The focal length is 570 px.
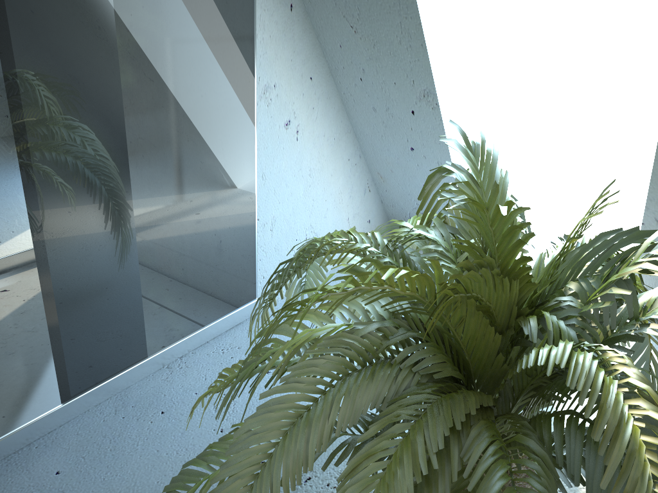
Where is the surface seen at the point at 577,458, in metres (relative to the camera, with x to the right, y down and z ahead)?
(0.32, 0.28, 0.74)

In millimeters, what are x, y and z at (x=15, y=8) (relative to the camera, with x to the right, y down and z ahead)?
(-636, -484, 1154)

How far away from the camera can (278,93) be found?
1.88 meters

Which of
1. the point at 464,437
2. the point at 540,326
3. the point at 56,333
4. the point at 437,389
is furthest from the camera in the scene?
the point at 56,333

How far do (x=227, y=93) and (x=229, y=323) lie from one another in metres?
0.78

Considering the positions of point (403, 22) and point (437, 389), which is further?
point (403, 22)

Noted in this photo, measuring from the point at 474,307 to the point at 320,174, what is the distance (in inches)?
56.0

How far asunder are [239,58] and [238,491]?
1269 mm

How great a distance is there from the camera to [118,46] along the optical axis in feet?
4.47

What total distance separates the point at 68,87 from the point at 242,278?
89 centimetres

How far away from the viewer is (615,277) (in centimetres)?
84

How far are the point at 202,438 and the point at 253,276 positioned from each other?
666 millimetres

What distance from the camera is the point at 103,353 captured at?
158 centimetres

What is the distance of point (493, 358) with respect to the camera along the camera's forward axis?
938 millimetres

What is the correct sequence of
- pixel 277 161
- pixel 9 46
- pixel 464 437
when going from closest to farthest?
pixel 464 437 → pixel 9 46 → pixel 277 161

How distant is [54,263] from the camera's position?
54.4 inches

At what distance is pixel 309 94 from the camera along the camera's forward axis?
2.01 metres

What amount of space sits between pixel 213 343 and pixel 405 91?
107 cm

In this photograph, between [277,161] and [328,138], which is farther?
[328,138]

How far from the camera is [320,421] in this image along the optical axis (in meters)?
0.83

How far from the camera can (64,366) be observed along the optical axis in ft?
4.87

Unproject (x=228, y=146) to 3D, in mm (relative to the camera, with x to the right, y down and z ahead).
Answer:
(-310, -308, 1755)

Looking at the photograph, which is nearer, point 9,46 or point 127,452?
point 9,46
